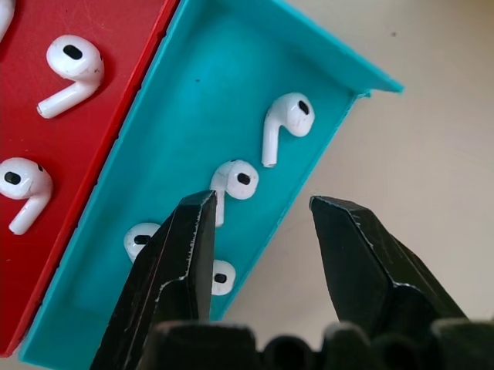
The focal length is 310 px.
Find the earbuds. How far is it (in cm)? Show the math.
Location: (287, 122)
Edge pixels: (262, 144), (308, 101)
Span in the image = sqrt((308 - 262)^2 + (144 - 101)^2) = 63 px
Real span: about 2.4 cm
Distance = focal length * real span / span in the image = 310 * 2.4 / 63 = 11.8 cm
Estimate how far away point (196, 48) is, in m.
0.113
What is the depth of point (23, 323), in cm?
10.8
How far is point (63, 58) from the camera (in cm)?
9.6
